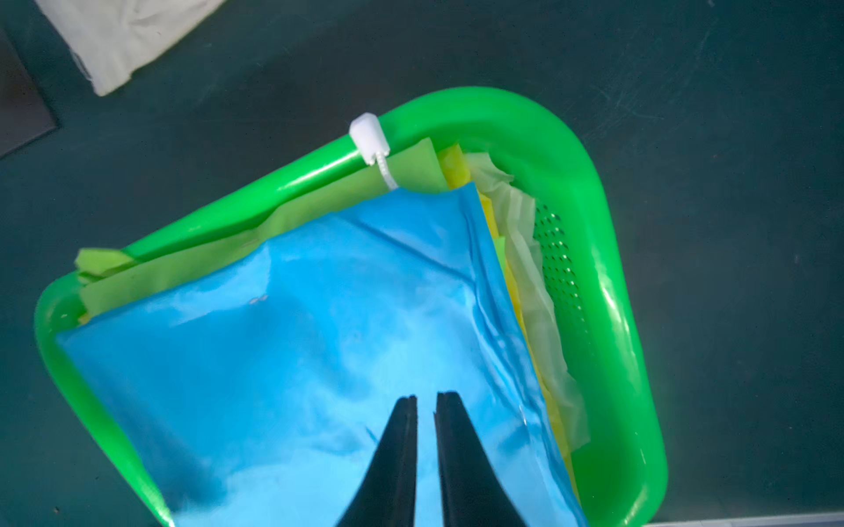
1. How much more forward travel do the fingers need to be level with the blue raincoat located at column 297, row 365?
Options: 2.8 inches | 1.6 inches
1.6 inches
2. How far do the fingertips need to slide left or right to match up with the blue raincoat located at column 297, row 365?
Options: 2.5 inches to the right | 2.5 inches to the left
2.5 inches to the left
